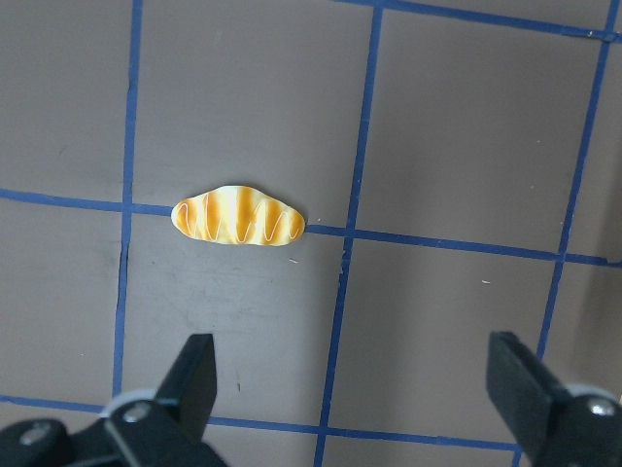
What is the direct line distance between the surface at (540, 339) and the surface at (561, 303)?
A) 11 mm
B) 18 mm
C) 29 mm
D) 48 mm
D) 48 mm
What's the distance to the surface at (113, 191) from the camera position?
A) 894 mm
B) 258 mm
C) 481 mm
D) 139 mm
C) 481 mm
I need to know which of the surface at (211, 363) and the surface at (561, 303) is farther from the camera.
A) the surface at (211, 363)
B) the surface at (561, 303)
B) the surface at (561, 303)
